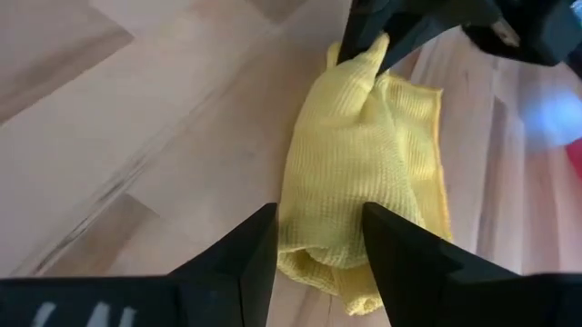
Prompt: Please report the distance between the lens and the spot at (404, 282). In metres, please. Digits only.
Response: 0.074

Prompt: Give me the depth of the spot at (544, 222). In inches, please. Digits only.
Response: 9.2

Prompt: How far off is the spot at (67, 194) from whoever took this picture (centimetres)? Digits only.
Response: 9.8

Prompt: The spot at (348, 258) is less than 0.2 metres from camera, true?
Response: yes

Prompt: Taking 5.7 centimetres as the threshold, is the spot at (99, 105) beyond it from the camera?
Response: yes

